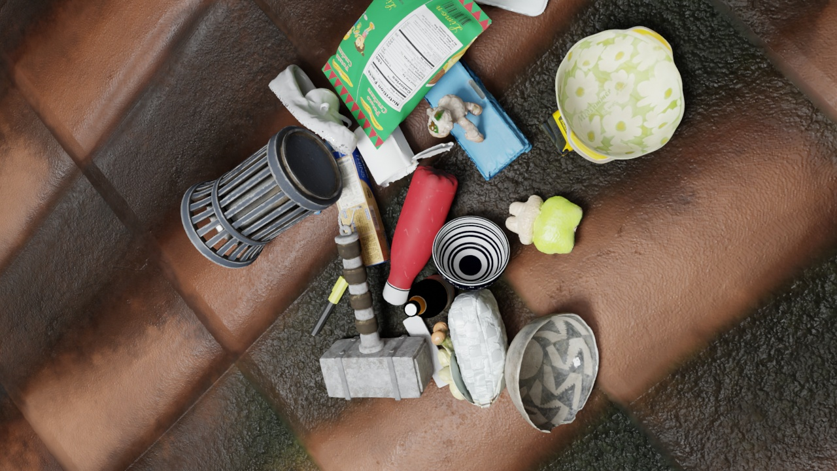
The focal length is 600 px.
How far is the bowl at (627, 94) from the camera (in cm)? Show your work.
Edges: (619, 29), (619, 159)
Physical size across the view ≈ 19.0 cm
Apparent size = 159 - 29 = 130 px
Depth = focal length · physical size / apparent size = 600 · 19.0 / 130 = 87.7 cm
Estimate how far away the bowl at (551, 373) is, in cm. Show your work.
Edges: (547, 314), (547, 432)
Physical size across the view ≈ 18.1 cm
Apparent size = 432 - 314 = 118 px
Depth = focal length · physical size / apparent size = 600 · 18.1 / 118 = 92.0 cm
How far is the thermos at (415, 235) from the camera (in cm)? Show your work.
Edges: (438, 169), (393, 305)
Physical size across the view ≈ 23.6 cm
Apparent size = √((438 - 393)² + (305 - 169)²) = 143 px
Depth = focal length · physical size / apparent size = 600 · 23.6 / 143 = 99.0 cm
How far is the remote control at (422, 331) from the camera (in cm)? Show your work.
Edges: (408, 317), (446, 385)
Physical size across the view ≈ 13.4 cm
Apparent size = √((446 - 408)² + (385 - 317)²) = 78 px
Depth = focal length · physical size / apparent size = 600 · 13.4 / 78 = 103.1 cm
